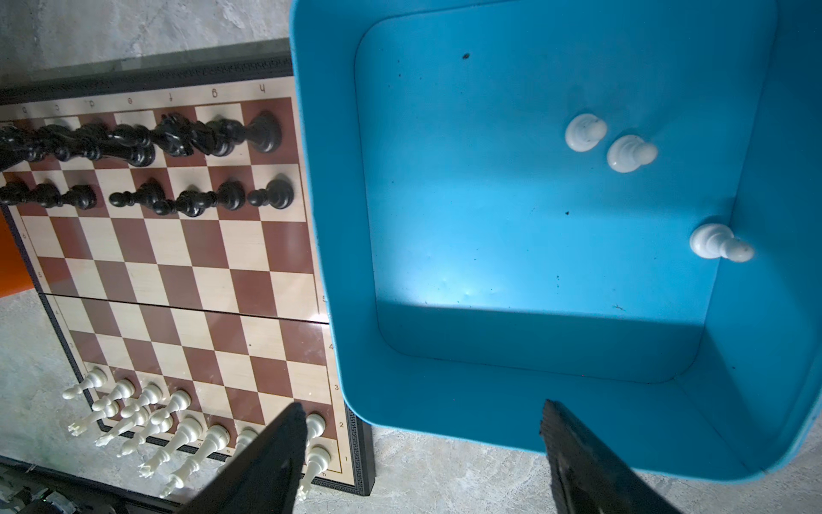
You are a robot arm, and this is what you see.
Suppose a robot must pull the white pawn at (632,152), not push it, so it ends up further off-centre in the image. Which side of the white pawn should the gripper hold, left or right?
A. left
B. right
B
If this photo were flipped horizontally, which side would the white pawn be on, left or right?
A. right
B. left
B
